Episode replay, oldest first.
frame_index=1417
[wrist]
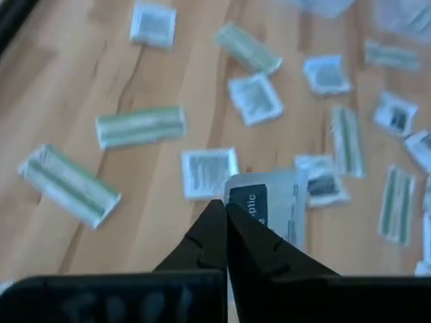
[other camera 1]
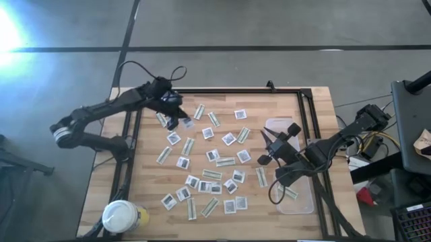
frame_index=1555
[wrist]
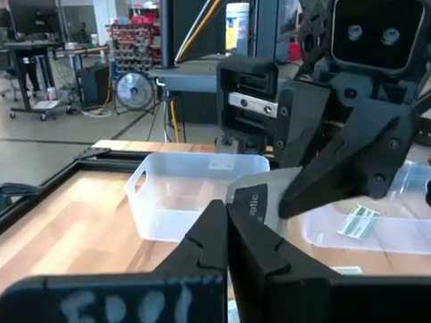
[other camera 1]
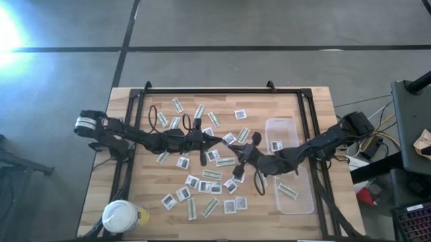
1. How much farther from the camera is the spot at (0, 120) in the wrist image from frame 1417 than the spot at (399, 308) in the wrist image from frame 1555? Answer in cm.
22.3
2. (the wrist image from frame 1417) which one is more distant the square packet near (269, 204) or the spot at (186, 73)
spot at (186, 73)
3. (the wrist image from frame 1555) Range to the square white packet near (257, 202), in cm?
12.3
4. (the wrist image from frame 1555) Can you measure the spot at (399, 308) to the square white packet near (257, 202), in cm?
8.5
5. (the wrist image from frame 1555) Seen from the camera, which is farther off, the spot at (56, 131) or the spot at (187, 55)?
spot at (56, 131)
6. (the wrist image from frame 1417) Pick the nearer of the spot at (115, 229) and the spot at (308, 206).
spot at (115, 229)
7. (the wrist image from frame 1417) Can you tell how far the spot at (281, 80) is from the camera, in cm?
36.3
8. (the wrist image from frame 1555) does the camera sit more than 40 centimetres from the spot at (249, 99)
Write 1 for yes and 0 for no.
0
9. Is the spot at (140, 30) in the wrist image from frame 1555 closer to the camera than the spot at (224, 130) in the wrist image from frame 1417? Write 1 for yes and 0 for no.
0
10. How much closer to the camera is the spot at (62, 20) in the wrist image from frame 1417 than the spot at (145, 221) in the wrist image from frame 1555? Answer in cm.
7.1
